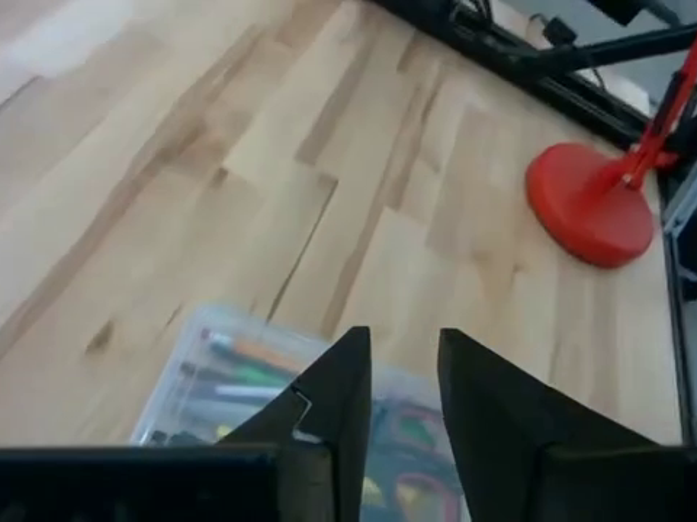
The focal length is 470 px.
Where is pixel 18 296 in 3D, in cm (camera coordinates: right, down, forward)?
(-19.3, 2.1, 27.8)

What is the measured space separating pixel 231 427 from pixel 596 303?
1.163 ft

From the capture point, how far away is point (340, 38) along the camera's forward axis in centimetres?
51.2

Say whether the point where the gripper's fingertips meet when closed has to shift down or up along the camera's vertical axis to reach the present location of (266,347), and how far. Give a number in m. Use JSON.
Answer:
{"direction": "down", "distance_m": 0.037}

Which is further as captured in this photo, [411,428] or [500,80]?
[500,80]

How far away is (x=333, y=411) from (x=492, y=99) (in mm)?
568

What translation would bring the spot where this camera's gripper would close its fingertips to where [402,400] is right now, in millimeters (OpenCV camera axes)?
(25, 78, 219)

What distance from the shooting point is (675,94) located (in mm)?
440

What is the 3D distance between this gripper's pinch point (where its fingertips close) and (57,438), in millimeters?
232

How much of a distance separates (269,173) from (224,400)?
0.186m

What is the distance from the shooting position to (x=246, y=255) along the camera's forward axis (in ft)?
1.123

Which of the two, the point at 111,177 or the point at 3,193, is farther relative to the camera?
the point at 111,177

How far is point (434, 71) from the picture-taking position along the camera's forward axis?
54.5 cm

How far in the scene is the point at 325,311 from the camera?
34.2cm

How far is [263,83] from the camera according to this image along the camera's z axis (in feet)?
1.430

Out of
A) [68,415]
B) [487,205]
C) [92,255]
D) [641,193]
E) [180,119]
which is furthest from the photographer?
[641,193]

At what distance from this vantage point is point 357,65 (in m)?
0.500

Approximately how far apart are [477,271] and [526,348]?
0.077m

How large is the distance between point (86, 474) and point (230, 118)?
0.399 meters

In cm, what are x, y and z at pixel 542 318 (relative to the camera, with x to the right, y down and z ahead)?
(17.2, 5.1, 41.1)

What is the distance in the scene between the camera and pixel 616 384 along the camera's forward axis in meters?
0.403

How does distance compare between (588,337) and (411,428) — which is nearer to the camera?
(411,428)

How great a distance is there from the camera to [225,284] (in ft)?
1.068

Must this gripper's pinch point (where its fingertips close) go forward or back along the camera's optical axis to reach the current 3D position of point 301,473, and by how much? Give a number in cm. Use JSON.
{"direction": "back", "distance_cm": 6.7}

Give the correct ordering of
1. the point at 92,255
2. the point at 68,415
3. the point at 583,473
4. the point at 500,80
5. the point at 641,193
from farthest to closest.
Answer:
the point at 500,80 > the point at 641,193 > the point at 92,255 > the point at 68,415 > the point at 583,473

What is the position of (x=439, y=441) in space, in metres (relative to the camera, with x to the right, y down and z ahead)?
(0.063, 0.125, 0.322)

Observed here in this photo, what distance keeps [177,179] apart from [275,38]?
0.208 meters
